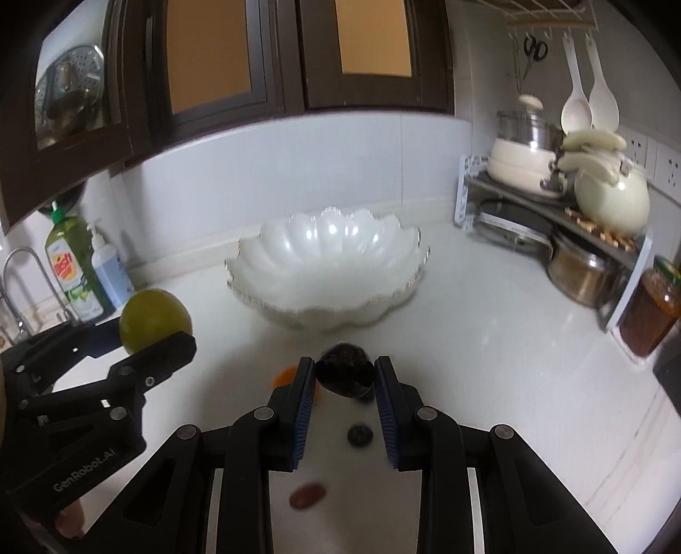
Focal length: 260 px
**Question:** Please tell me the depth of point (228, 269) as seen from the camera. In cm, please. No need to be exact.
**Answer:** I'd estimate 33cm.

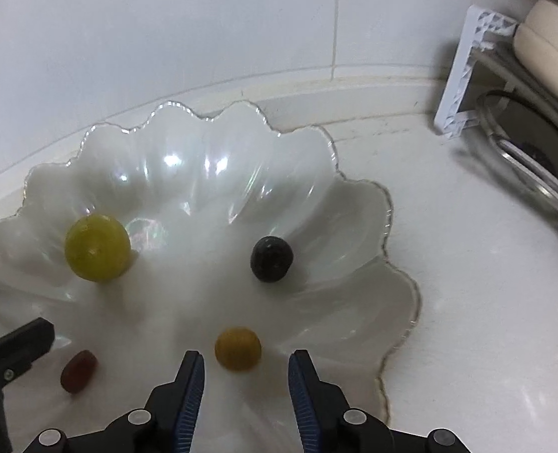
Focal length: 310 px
**Question:** Please tell me the depth of point (245, 436) as seen from the camera. In cm, please. No need to be exact.
**Answer:** I'd estimate 14cm.

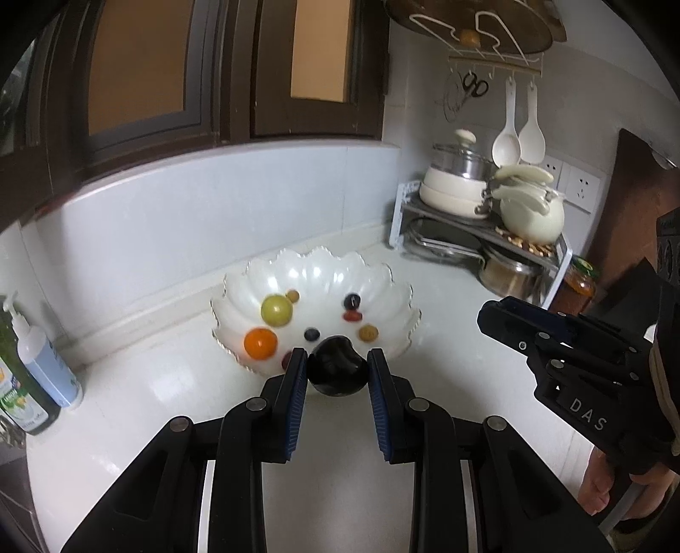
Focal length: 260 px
**Question:** Please tell me the depth of point (185, 226) as seen from the camera. In cm, please. No need to be exact.
**Answer:** I'd estimate 34cm.

